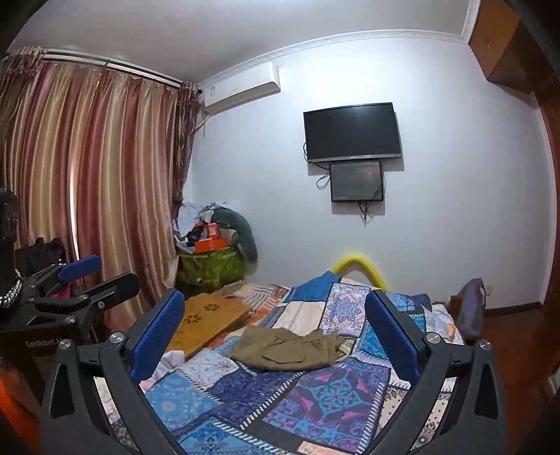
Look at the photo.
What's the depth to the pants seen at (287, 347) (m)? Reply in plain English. The range from the camera to the pants seen at (287, 347) is 0.56 m.
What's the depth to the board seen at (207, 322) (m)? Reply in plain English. The range from the camera to the board seen at (207, 322) is 0.84 m.
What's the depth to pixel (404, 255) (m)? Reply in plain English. The range from the camera to pixel (404, 255) is 1.40 m.
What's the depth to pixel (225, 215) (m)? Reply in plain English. The range from the camera to pixel (225, 215) is 1.86 m.
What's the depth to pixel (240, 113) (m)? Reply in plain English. The range from the camera to pixel (240, 113) is 1.90 m.
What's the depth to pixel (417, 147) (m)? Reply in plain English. The range from the camera to pixel (417, 147) is 1.25 m.
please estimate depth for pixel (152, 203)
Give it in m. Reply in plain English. Seen from the camera, pixel (152, 203) lies at a depth of 1.67 m.
